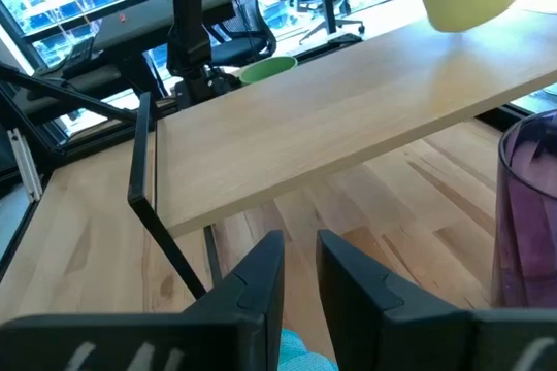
Q: To get the tool pointing straight at the yellow mug, which way do I go and by how much?
A) 163 mm left and 97 mm down
B) 163 mm right and 97 mm down
C) 163 mm left and 97 mm up
D) 163 mm right and 97 mm up
A: D
Q: In the direction the fingers point, how far is the yellow mug ahead of the jaws?
A) 254 mm
B) 363 mm
C) 519 mm
A: A
